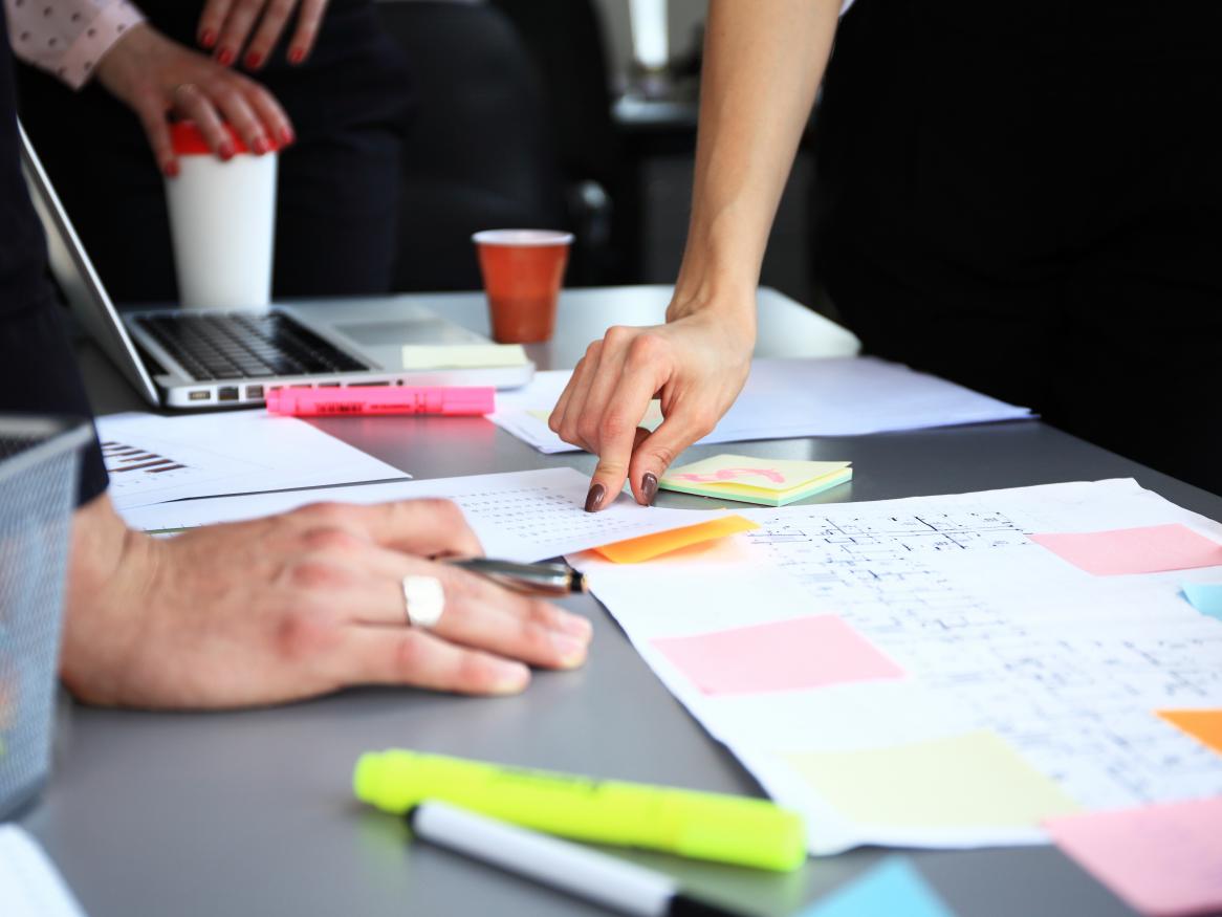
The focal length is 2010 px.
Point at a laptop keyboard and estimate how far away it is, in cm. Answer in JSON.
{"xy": [245, 346], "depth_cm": 109.5}
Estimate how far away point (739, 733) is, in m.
0.655
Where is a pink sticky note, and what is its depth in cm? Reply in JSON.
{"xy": [779, 657], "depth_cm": 70.1}
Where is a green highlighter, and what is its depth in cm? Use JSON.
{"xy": [590, 808], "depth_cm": 59.9}
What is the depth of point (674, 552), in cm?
79.2
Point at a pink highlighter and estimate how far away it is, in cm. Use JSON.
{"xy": [384, 400], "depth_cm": 99.7}
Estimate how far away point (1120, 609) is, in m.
0.740
